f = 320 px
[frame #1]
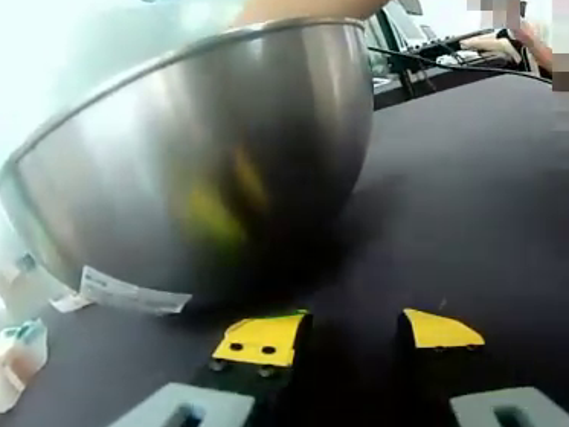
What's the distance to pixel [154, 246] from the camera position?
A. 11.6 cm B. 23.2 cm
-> A.
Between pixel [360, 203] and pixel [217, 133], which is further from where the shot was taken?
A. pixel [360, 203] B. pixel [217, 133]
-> A.
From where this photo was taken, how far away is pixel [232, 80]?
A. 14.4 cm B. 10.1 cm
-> B.
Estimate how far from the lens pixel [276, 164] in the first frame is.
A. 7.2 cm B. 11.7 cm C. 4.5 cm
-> B.
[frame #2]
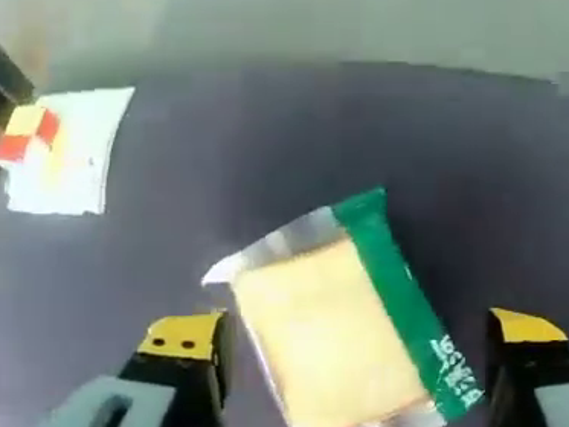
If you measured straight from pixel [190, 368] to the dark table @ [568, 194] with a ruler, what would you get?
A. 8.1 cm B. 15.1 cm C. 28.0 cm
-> C.
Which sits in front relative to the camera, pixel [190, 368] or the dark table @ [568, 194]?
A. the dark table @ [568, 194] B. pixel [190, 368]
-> B.
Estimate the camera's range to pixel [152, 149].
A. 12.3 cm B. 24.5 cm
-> B.
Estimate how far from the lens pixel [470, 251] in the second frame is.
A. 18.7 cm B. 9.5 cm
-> A.
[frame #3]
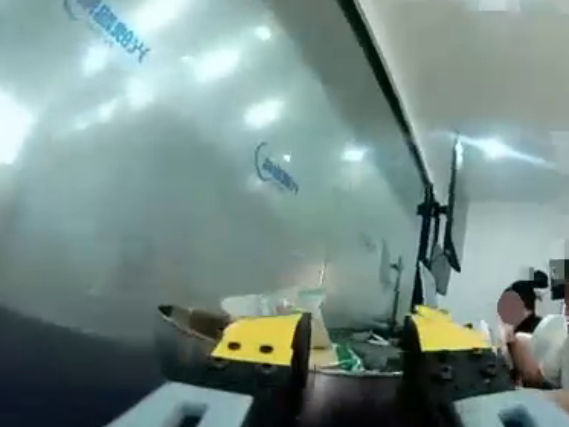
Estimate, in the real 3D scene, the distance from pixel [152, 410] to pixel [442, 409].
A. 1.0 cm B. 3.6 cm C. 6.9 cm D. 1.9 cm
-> C.
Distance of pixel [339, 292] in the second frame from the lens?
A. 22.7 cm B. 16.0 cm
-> B.
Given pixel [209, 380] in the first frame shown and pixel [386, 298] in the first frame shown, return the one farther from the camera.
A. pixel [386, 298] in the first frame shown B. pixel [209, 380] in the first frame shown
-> A.
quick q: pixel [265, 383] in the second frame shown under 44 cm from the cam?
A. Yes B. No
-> A.
